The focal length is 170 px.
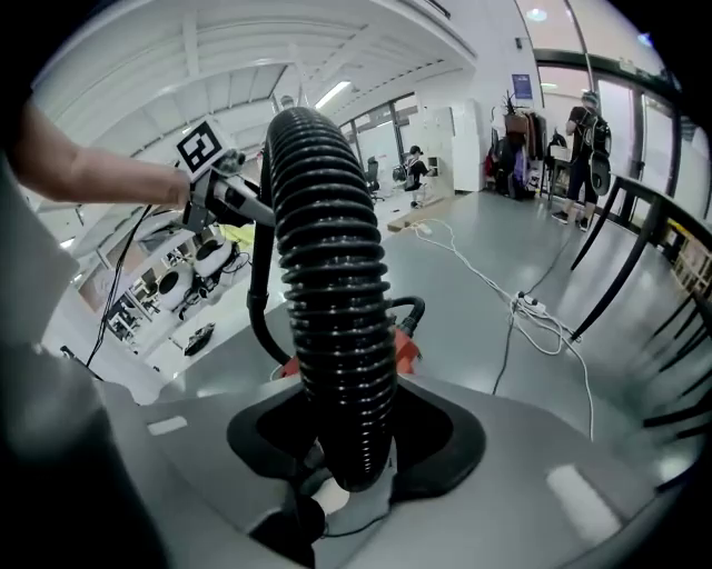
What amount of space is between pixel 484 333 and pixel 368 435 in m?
0.838

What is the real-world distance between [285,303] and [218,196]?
1078 mm

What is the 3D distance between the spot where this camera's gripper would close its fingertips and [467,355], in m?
0.742

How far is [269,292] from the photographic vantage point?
1.557m

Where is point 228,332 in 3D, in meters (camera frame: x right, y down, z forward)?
(-1.086, 0.381, 1.237)

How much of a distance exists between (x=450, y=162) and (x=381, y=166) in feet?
6.127

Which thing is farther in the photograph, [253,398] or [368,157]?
[368,157]

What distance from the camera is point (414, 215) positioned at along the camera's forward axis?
2.248 meters

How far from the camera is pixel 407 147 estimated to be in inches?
137.87

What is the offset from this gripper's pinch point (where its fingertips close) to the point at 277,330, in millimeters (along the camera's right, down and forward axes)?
(-477, 211, 887)

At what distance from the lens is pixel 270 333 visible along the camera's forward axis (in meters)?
0.983

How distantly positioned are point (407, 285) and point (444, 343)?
44.3 centimetres

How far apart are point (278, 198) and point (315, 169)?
0.022m

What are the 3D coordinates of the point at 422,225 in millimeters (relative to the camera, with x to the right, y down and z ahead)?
(662, -624, 1526)

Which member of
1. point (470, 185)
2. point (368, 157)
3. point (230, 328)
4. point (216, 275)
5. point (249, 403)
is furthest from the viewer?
point (368, 157)

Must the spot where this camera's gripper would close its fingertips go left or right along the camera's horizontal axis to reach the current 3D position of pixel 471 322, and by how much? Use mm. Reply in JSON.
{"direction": "right", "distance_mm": 575}

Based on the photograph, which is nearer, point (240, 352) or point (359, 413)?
point (359, 413)

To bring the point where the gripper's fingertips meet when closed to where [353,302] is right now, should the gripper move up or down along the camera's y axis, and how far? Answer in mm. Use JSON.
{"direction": "up", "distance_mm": 47}

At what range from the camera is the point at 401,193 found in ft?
13.430

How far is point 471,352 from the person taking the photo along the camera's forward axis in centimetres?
61.5

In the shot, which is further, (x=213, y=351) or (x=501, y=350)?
(x=213, y=351)

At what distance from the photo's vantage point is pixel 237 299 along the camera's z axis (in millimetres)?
1647

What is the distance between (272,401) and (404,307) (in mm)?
908

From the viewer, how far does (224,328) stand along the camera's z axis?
1.301 m

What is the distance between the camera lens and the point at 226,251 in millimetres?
901

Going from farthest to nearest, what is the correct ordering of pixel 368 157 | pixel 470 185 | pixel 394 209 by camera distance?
pixel 368 157 > pixel 394 209 > pixel 470 185

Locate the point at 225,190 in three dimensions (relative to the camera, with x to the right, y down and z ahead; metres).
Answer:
(-0.171, -0.130, 0.172)
